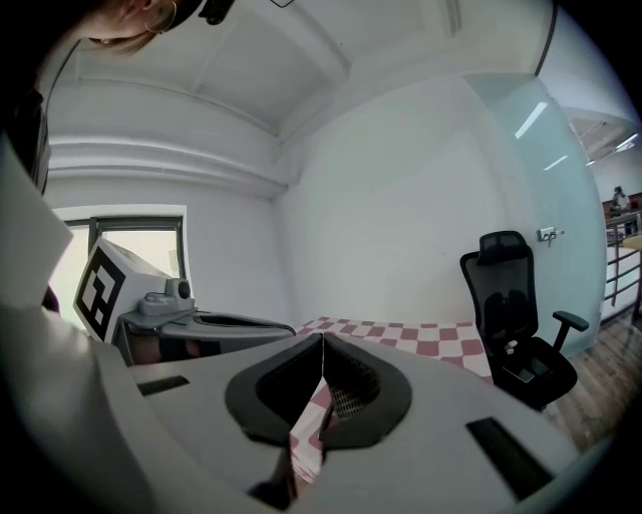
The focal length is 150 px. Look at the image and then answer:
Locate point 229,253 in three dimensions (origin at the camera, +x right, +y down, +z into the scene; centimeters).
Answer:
(-90.4, -3.6, 133.2)

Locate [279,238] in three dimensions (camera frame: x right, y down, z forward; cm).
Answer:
(-53.5, -23.2, 182.3)

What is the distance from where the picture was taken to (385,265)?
1157 millimetres

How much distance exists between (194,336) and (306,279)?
1.56m

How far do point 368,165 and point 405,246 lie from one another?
74.3 centimetres

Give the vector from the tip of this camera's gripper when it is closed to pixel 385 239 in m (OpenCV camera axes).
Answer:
(0.505, -0.193, 1.035)

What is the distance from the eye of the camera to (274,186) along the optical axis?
1580 mm

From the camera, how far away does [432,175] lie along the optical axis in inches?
34.85

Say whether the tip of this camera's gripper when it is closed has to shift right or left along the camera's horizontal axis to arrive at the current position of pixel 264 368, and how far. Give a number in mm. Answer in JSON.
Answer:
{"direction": "left", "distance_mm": 18}

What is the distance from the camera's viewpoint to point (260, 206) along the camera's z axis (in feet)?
5.59

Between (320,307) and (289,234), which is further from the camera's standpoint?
(289,234)

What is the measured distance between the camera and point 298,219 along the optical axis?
1624 mm

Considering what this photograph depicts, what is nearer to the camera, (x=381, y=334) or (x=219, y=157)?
(x=381, y=334)

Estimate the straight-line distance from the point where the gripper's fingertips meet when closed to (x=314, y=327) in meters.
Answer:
0.72

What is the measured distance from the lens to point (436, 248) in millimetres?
935

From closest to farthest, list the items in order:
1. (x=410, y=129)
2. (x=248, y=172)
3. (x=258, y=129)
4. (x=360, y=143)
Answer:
(x=410, y=129) → (x=360, y=143) → (x=248, y=172) → (x=258, y=129)

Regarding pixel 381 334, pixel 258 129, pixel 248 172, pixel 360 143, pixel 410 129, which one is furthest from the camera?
pixel 258 129

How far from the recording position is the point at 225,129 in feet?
4.23

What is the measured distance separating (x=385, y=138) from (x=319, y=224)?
984mm

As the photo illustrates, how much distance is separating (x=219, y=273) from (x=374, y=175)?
5.265ft

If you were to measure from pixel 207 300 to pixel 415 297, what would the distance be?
1.71 meters

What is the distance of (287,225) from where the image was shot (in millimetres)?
1730

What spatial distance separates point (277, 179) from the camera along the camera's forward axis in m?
1.53

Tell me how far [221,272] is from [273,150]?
1813 mm

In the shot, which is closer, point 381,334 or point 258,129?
point 381,334

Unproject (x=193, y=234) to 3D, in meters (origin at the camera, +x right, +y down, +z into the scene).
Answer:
(-1.124, -0.198, 1.075)

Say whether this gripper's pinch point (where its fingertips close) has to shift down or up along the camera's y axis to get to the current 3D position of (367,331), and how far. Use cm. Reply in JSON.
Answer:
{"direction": "down", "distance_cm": 27.3}
